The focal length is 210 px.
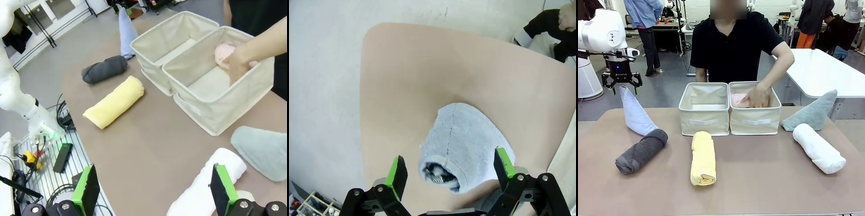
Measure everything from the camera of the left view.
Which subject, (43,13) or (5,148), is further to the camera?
(43,13)

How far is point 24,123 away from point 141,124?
8.533ft

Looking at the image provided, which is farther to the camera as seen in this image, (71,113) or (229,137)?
(71,113)

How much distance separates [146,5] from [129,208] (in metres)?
3.253

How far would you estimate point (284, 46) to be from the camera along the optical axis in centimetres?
39.3

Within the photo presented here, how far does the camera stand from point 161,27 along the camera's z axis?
0.784 meters

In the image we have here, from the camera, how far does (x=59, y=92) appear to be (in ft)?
8.834

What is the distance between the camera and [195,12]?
107.50 inches

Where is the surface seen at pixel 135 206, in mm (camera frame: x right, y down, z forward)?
(-24, 267, 529)

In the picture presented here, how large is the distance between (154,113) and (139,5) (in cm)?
324.9

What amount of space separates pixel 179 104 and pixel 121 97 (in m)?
0.199

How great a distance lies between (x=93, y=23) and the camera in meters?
3.771

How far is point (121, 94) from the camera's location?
72.1 cm

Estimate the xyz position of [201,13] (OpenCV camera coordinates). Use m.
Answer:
(0.804, -1.321, 2.658)

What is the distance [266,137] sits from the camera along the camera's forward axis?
0.377m

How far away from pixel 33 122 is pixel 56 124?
0.132m

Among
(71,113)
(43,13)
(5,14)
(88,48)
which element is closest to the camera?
(5,14)

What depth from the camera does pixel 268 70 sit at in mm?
510

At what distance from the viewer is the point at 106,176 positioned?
62.0 cm

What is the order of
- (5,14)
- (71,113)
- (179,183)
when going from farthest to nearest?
(71,113)
(5,14)
(179,183)

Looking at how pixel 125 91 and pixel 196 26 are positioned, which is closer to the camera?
pixel 125 91

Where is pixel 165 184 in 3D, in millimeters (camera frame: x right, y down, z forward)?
(59, 204, 535)

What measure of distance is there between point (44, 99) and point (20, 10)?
2.110 m
